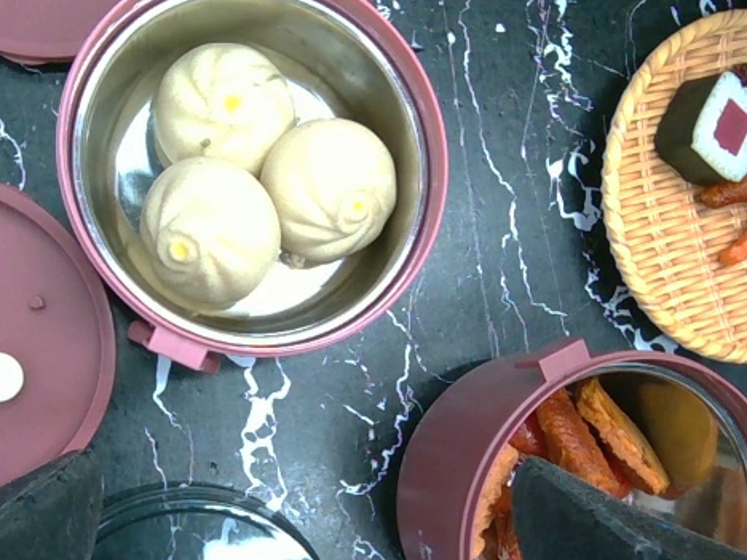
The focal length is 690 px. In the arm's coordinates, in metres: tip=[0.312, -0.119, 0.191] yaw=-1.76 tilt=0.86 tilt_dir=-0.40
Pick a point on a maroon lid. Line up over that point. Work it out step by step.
Maroon lid: pixel (32, 29)
Going straight down, the gripper lands at: (217, 404)
Error right in the image ≈ -0.078 m
Error up in the image ≈ 0.158 m
Image right, in the arm's axes = (cos(yaw), sin(yaw)) = (cos(-1.76), sin(-1.76)) = (-0.188, -0.982)
Image up, in the arm's axes = (-sin(yaw), cos(yaw)) = (0.982, -0.188)
Move = error right × image right + error up × image up = -0.078 × (-0.188, -0.982) + 0.158 × (0.982, -0.188) = (0.170, 0.047) m
Target = tip + move = (0.312, -0.119) + (0.170, 0.047) = (0.482, -0.072) m
Distance to move = √(0.170² + 0.047²) = 0.176 m
Lined up already (within 0.02 m)? 0.176 ≥ 0.02, so no
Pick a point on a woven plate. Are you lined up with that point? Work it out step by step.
Woven plate: pixel (733, 313)
Going straight down, the gripper lands at: (217, 404)
Error right in the image ≈ 0.268 m
Error up in the image ≈ 0.046 m
Image right, in the arm's axes = (cos(yaw), sin(yaw)) = (cos(-1.76), sin(-1.76)) = (-0.188, -0.982)
Image up, in the arm's axes = (-sin(yaw), cos(yaw)) = (0.982, -0.188)
Move = error right × image right + error up × image up = 0.268 × (-0.188, -0.982) + 0.046 × (0.982, -0.188) = (-0.005, -0.272) m
Target = tip + move = (0.312, -0.119) + (-0.005, -0.272) = (0.307, -0.391) m
Distance to move = √((-0.005)² + (-0.272)²) = 0.272 m
Lined up (within 0.02 m)? 0.272 ≥ 0.02, so no
